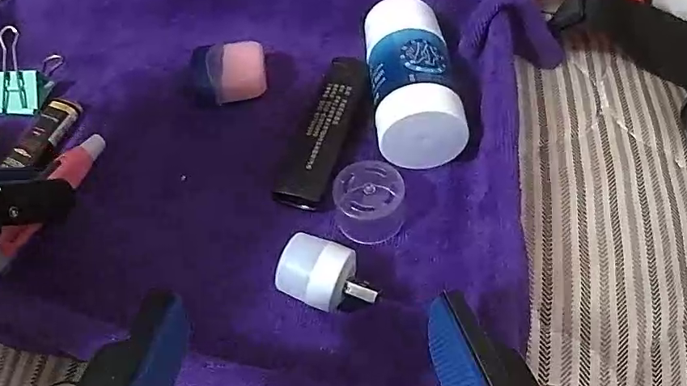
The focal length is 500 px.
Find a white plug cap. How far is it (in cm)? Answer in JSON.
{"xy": [317, 270], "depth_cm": 15.7}
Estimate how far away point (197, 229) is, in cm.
19.9
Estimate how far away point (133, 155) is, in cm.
22.8
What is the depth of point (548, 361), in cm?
15.0
